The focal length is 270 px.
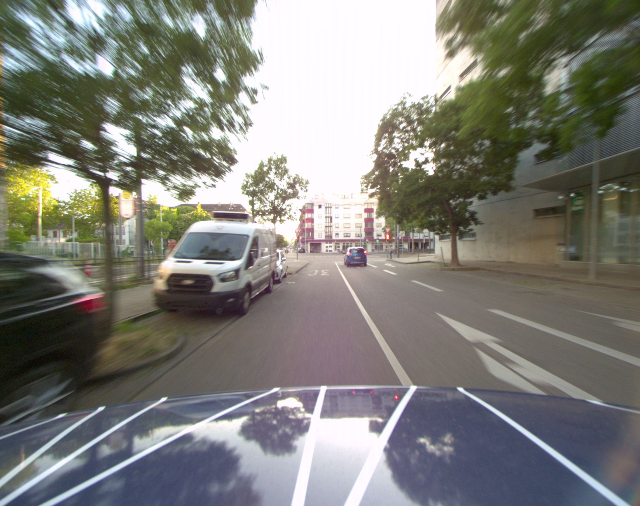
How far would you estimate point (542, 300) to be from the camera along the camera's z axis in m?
7.65

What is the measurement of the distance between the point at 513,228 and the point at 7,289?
2092 cm

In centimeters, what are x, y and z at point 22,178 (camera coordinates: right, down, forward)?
(-392, -98, 356)

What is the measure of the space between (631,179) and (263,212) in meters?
17.2

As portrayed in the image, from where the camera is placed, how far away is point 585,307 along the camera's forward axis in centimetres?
674

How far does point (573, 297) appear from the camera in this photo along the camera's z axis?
7.90 m

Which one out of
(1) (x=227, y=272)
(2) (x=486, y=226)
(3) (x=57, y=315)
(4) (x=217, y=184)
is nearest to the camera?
(3) (x=57, y=315)

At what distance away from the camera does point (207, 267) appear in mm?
6200

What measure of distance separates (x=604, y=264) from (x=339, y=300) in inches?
488

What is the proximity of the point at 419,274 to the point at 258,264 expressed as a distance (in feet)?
35.8

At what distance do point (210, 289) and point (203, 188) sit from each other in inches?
102

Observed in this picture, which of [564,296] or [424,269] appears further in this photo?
[424,269]

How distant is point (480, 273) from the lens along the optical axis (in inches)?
579

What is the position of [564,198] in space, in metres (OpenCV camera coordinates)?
(13.06, -2.88, 13.99)

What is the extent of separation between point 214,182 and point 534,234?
18341 mm

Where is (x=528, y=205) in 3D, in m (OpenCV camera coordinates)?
(12.56, -2.85, 15.81)

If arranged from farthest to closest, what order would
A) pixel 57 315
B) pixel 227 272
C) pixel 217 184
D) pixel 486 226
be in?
pixel 486 226, pixel 227 272, pixel 217 184, pixel 57 315

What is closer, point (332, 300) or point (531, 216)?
point (332, 300)

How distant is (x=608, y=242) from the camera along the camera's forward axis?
11.3 metres

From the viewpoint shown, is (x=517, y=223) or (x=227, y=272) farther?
(x=517, y=223)

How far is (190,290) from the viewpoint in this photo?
5.53 m

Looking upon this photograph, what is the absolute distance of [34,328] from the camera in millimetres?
2157

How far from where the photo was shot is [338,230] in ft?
255
